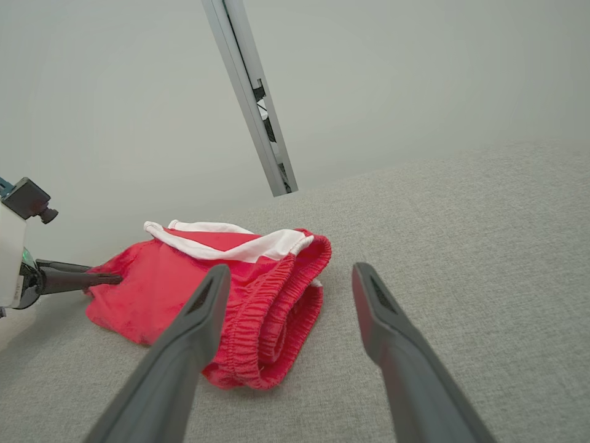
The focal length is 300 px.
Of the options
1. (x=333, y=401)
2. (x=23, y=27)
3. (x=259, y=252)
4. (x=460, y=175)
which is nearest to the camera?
(x=333, y=401)

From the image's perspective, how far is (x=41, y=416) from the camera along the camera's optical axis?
0.217m

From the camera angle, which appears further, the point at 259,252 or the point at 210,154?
the point at 210,154

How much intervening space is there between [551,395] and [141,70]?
2.464 feet

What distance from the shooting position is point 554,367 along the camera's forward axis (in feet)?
0.534

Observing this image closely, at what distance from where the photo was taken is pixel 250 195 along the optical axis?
30.01 inches

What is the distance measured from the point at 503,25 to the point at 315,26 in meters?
0.371

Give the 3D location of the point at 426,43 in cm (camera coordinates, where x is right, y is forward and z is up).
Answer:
(26.3, 61.2, 35.6)

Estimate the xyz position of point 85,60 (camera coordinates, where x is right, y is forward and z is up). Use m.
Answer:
(-0.426, 0.591, 0.326)

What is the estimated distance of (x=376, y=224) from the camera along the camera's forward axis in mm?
311

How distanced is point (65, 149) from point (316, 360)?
769 millimetres

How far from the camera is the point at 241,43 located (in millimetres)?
604

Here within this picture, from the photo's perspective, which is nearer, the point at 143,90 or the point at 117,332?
the point at 117,332

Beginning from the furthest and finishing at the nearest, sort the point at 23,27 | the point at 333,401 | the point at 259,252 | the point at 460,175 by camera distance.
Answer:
1. the point at 23,27
2. the point at 460,175
3. the point at 259,252
4. the point at 333,401

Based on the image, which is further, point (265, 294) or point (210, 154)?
point (210, 154)

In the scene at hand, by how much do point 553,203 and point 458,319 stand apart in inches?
6.57

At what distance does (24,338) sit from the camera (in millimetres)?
306

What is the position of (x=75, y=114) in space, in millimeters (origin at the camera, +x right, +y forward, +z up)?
(-481, 641, 235)

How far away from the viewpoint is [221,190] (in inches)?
29.62

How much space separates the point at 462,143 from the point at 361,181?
1.436 feet

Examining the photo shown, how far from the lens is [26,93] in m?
0.613

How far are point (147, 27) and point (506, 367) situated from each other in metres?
0.730

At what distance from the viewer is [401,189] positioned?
0.370 m
